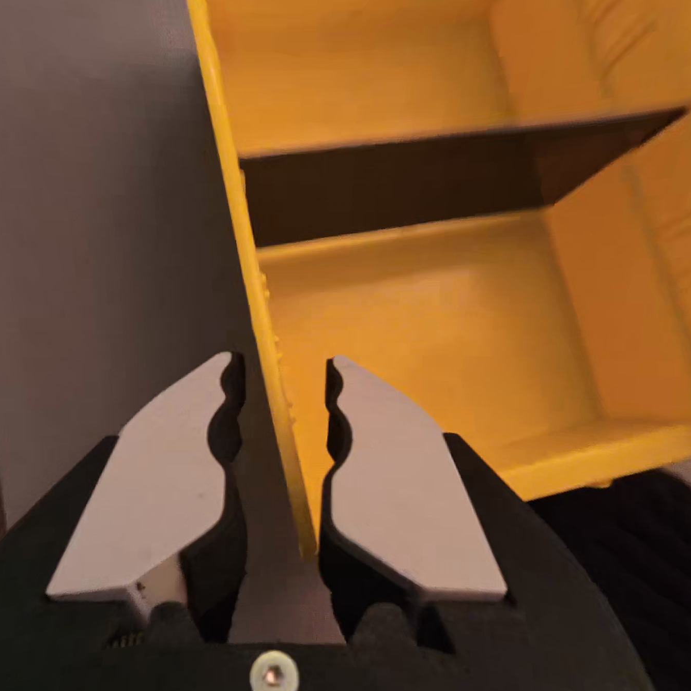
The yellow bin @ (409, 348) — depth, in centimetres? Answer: approximately 23.7 centimetres
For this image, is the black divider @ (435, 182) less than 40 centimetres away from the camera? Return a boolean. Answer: true
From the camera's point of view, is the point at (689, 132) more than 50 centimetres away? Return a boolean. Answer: false
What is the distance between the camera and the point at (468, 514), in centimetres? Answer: approximately 7.6 centimetres
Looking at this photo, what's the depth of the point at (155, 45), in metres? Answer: approximately 0.248 metres
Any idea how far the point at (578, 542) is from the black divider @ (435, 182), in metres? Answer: approximately 0.190 metres
